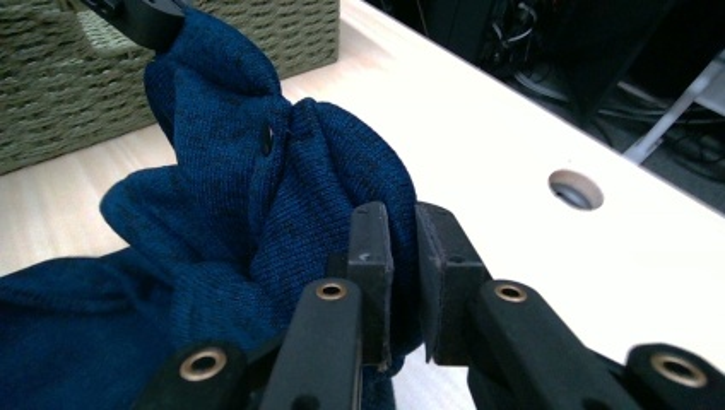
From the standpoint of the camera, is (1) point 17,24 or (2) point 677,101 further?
(2) point 677,101

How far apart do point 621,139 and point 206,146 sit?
179.9 cm

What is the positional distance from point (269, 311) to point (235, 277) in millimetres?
25

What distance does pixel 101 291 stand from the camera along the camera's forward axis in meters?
0.227

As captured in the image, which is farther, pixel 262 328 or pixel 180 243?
pixel 180 243

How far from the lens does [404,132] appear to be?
35.2cm

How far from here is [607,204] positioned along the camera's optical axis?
12.73 inches

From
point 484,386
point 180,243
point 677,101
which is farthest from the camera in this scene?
point 677,101

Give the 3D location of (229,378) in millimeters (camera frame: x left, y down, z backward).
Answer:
(19, 25, -54)

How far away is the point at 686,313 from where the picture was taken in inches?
10.46

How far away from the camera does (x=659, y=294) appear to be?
0.895 ft

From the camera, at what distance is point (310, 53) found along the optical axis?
0.392 meters

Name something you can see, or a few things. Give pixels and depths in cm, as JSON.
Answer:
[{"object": "garment", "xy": [282, 197], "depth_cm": 11.4}]

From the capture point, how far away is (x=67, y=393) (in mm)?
198

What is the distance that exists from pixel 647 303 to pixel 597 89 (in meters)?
1.378

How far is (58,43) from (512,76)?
1762mm

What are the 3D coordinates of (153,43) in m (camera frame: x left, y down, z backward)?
(0.081, -0.063, -0.144)

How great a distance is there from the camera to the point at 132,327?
0.222 metres
